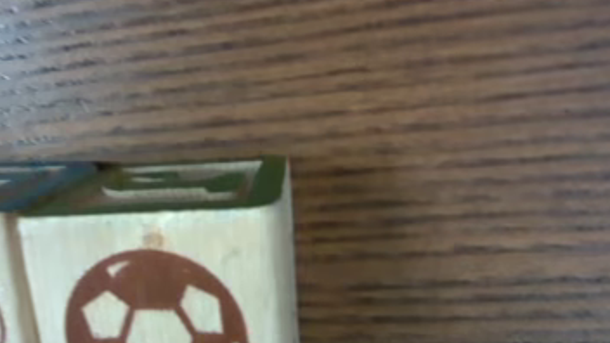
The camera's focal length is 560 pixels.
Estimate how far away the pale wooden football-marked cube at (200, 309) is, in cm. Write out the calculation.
True span ≈ 3.0 cm
Endpoints: (37, 319), (295, 304)
Apparent span = sqrt((295 - 37)^2 + (319 - 304)^2) = 258 px
Depth = focal length * true span / apparent span = 560 * 3.0 / 258 = 6.5 cm
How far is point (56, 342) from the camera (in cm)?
6.6
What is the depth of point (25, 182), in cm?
8.2
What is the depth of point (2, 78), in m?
0.091
